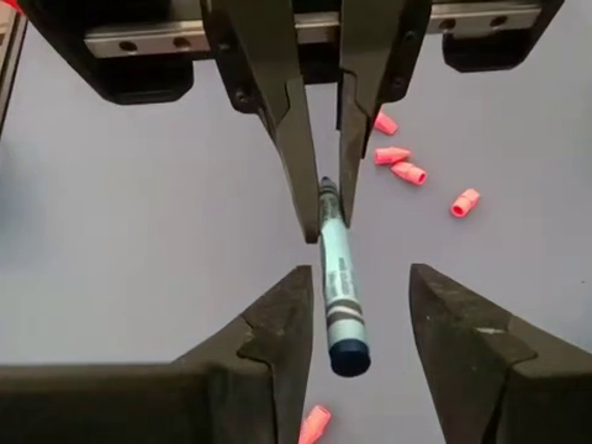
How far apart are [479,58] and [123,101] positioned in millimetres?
156

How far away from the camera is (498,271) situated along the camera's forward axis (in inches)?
9.87

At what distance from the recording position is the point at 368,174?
0.29 m

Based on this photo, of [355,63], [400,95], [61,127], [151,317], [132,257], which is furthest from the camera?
[61,127]

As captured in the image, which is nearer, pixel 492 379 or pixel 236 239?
pixel 492 379

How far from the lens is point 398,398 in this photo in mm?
230

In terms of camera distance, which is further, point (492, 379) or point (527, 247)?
point (527, 247)

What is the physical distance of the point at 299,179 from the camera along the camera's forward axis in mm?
126

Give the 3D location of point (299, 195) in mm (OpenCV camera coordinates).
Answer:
(1, -8, 126)

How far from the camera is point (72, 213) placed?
0.32 meters

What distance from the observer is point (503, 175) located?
0.28m

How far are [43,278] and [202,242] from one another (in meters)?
0.12

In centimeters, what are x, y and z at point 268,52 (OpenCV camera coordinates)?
(-0.9, -5.4, 12.9)

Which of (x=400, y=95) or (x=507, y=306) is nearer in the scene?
(x=400, y=95)

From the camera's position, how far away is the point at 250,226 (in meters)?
0.29

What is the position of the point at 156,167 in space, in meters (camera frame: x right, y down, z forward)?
(-0.110, -0.043, 0.322)

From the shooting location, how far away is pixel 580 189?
0.27m

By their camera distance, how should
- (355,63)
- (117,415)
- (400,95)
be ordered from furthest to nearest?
1. (400,95)
2. (355,63)
3. (117,415)

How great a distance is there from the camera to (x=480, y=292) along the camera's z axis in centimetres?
24.7

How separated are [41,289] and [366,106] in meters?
0.27

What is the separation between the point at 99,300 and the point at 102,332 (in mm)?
23

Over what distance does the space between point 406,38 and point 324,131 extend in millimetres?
175

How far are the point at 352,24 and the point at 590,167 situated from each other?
0.789ft
